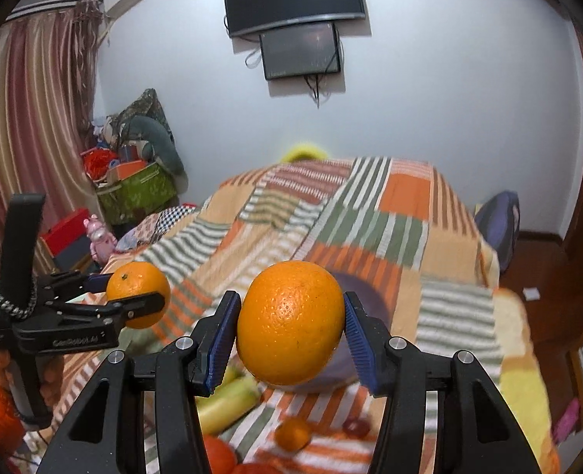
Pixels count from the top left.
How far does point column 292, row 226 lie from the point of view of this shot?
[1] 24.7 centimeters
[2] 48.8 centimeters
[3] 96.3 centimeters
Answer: 2
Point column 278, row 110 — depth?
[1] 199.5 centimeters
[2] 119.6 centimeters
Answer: 2
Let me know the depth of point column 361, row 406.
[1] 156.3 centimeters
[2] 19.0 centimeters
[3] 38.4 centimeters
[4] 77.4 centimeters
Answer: 2
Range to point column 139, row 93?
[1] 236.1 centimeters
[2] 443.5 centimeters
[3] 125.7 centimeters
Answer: 3
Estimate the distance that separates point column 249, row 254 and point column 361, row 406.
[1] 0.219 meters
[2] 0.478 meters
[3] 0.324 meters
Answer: 3
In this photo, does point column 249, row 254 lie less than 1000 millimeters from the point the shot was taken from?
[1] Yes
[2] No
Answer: 1
